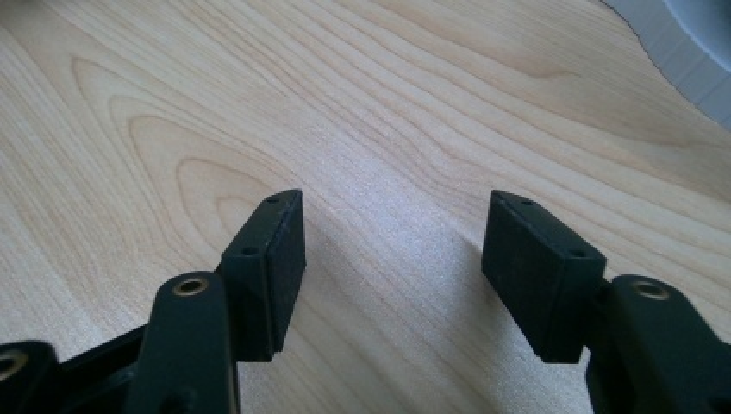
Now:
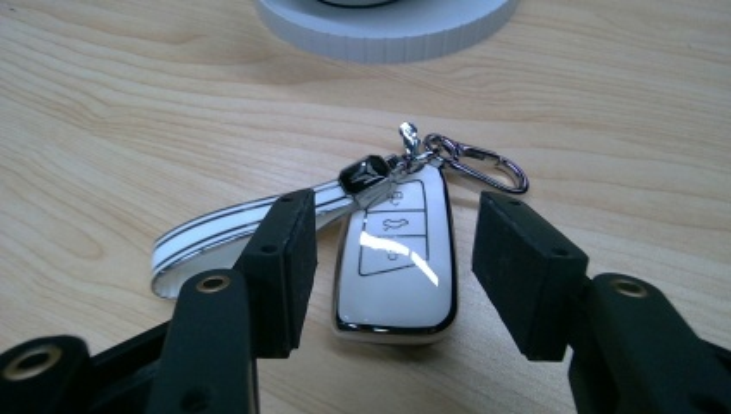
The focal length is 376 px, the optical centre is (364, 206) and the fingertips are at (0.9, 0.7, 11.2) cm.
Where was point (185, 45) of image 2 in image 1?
[548, 82]
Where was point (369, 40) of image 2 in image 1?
out of view
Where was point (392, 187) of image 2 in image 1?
out of view
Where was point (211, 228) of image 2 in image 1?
out of view
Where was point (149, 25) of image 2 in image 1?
[486, 33]
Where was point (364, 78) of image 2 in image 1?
out of view
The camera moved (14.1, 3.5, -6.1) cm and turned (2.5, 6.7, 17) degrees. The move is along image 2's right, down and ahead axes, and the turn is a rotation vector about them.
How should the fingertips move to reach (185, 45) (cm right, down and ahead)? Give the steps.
Match in image 1: (548, 82)
Lens distortion: small
With the camera's turn undone = (548, 82) rotated by (-2.5, -6.7, -17) degrees = (456, 65)
Shift in x = 456 - 185 = 271 px
Pixels from centre = 456 - 364 = 92 px
Depth = (focal length * move right - pixels from centre * move ahead) / shift = (376 * 14.1 - 92 * (-6.1)) / 271 = (5301.6 - (-561.2)) / 271 = 5862.8 / 271 = 21.6 cm
Right of the camera = (x - centre x) * depth / focal length = (185 - 364) * 21.6 / 376 = -10.3 cm
Down from the camera = (y - centre y) * depth / focal length = (45 - 206) * 21.6 / 376 = -9.2 cm
From the fingertips = (right, down, depth) - fingertips = (-10.3, -9.2, 21.6) - (0.9, 0.7, 11.2) = (-11.2, -9.9, 10.4) cm
Would the fingertips close on that exact spot? no
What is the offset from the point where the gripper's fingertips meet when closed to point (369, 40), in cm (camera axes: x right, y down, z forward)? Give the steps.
Match in image 1: out of view, so can't triangulate
Depth ≈ 18.9 cm
Right of the camera = (x - centre x) * depth / focal length = (369 - 364) * 18.9 / 376 = 0.3 cm
Down from the camera = (y - centre y) * depth / focal length = (40 - 206) * 18.9 / 376 = -8.3 cm
From the fingertips = (right, down, depth) - fingertips = (0.3, -8.3, 18.9) - (0.9, 0.7, 11.2) = (-0.6, -9.0, 7.7) cm
Would the fingertips close on that exact spot? no
